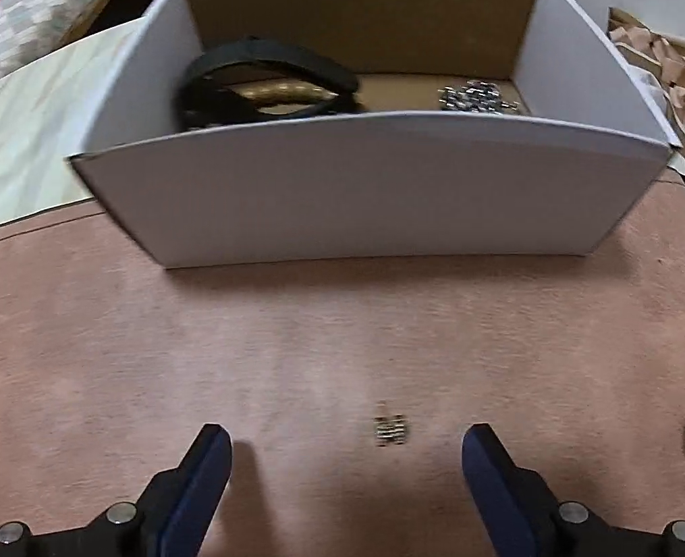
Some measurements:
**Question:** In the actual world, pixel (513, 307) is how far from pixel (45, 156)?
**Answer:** 264 millimeters

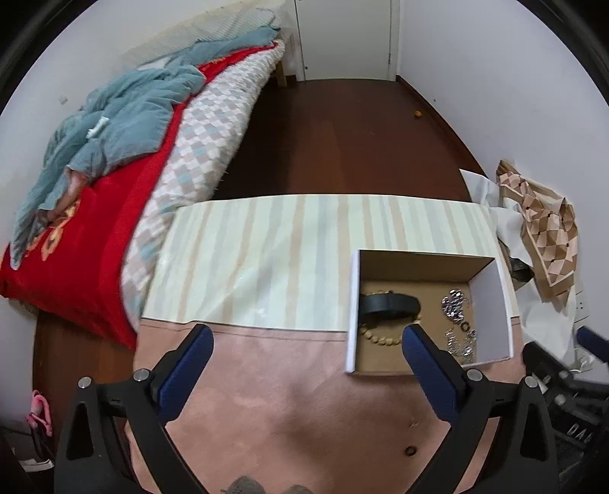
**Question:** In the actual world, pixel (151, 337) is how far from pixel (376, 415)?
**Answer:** 315 millimeters

